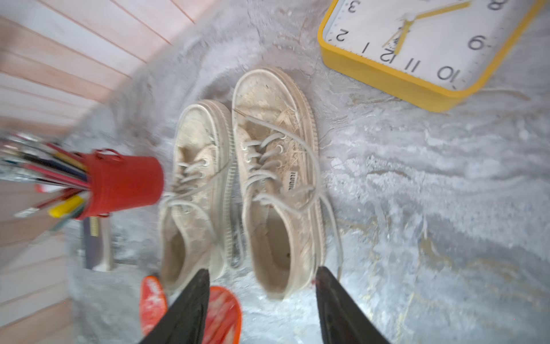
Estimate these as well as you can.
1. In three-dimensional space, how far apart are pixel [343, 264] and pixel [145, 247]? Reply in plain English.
The segment joining pixel [343, 264] and pixel [145, 247] has a length of 15.1 in.
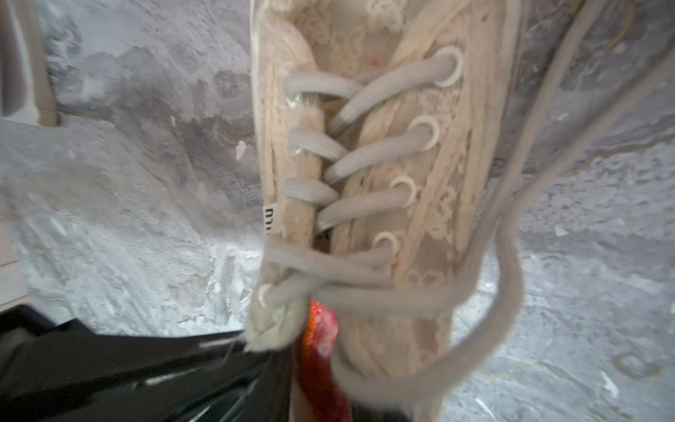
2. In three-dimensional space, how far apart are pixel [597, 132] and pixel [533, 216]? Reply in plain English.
The segment joining pixel [597, 132] and pixel [533, 216] has a length of 1.4 in.
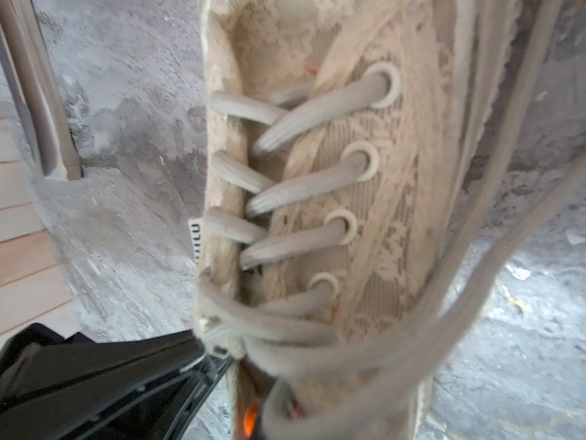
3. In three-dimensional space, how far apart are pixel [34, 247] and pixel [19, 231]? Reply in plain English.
The segment joining pixel [34, 247] and pixel [19, 231] has a length of 1.4 in.
